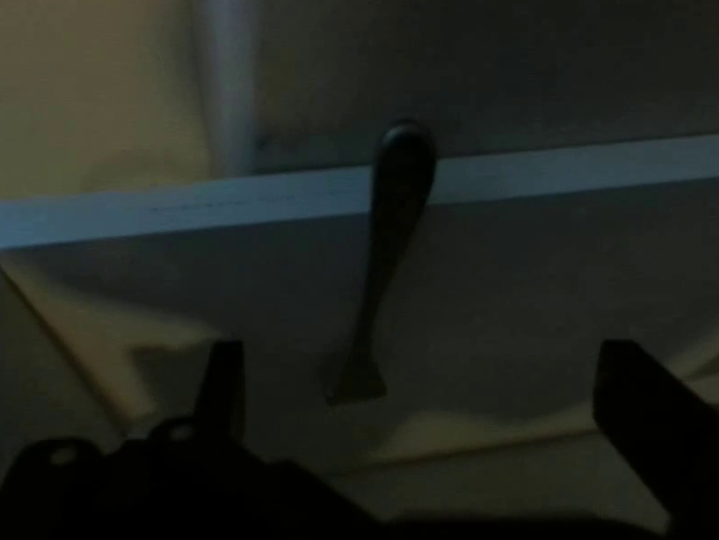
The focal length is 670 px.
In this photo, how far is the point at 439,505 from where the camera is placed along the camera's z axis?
496 millimetres

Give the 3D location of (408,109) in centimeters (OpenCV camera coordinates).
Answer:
(1.1, -3.5, 14.9)

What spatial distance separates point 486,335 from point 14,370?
169 millimetres

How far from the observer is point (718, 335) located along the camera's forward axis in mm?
335

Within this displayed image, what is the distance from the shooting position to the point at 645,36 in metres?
0.145

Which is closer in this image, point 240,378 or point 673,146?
point 240,378

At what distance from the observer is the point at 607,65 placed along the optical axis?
15.1cm

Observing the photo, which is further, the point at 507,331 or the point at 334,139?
the point at 507,331

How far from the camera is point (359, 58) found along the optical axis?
132 millimetres

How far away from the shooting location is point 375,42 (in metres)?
0.129

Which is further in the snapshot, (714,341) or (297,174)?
(714,341)

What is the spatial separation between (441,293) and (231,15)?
118 mm

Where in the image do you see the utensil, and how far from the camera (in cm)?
[390, 227], 16.4 cm

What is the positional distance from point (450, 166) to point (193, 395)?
0.148 metres

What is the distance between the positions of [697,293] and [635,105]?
0.423 feet

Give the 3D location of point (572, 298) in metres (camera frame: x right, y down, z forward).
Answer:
(0.074, 0.010, 0.242)

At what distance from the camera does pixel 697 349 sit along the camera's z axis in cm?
35.3

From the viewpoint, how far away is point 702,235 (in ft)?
0.707
